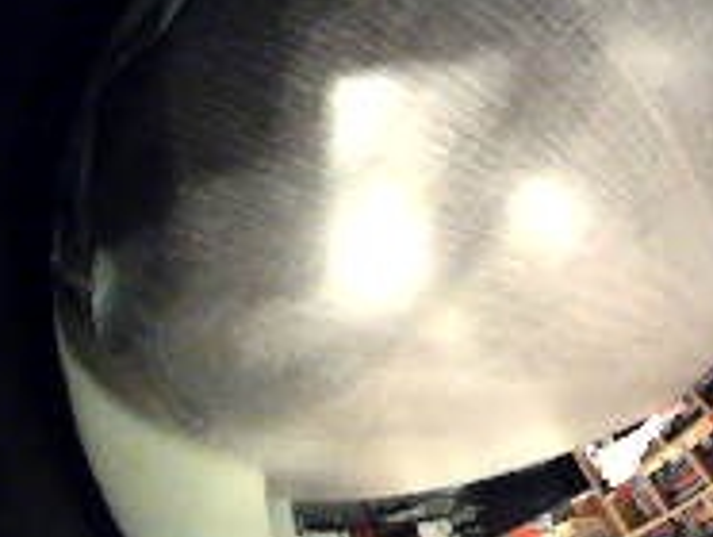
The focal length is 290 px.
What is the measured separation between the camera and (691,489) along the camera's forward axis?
0.63 metres

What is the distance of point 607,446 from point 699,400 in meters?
0.85

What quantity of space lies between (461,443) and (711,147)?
0.682 ft

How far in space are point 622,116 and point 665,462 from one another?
2.22 meters

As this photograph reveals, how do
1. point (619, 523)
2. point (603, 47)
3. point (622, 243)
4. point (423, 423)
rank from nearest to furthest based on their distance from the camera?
1. point (603, 47)
2. point (622, 243)
3. point (423, 423)
4. point (619, 523)

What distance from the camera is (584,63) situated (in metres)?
0.04

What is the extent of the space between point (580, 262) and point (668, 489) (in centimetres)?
230.2

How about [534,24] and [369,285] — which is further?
[369,285]

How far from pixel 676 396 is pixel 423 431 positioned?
0.42 metres

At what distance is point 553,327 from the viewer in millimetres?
100

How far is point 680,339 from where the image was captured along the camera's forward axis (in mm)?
117

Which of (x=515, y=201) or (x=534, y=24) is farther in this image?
(x=515, y=201)

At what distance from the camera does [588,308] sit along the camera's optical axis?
93 millimetres

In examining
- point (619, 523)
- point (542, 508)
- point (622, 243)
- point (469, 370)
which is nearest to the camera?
point (622, 243)

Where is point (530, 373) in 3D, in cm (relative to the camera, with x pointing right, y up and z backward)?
(7.7, -5.4, -12.0)

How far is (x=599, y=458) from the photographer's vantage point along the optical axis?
795mm

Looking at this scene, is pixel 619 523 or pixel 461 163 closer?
pixel 461 163

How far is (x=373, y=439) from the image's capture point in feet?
0.48

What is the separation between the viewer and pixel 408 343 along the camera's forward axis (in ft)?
0.34

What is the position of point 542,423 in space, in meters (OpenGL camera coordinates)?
(0.114, -0.116, -0.163)

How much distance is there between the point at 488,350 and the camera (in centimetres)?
10.7

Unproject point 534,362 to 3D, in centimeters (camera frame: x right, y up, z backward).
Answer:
(7.6, -4.6, -11.5)

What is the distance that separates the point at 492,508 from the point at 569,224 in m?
2.92
